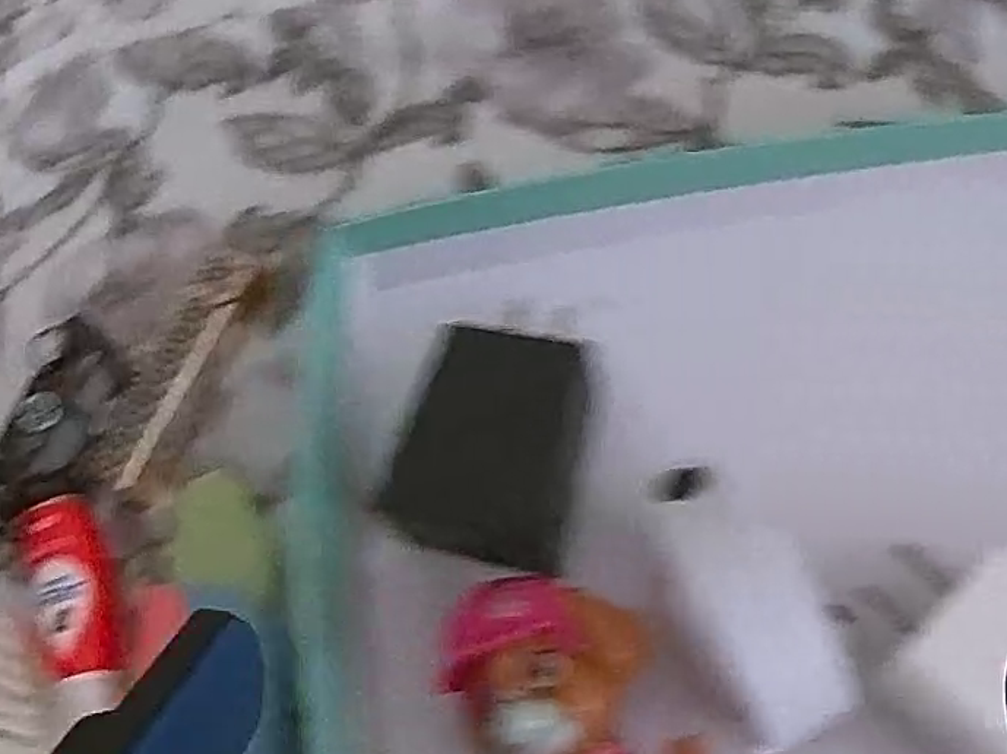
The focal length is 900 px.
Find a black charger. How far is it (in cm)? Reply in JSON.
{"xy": [488, 443], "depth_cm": 19.8}
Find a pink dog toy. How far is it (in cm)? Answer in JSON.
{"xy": [559, 751], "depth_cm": 16.5}
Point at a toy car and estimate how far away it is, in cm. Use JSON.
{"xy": [41, 423], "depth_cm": 21.8}
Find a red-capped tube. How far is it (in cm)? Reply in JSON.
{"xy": [65, 596], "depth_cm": 20.3}
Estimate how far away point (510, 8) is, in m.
0.29
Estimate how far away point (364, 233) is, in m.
0.23
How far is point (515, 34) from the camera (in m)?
0.29
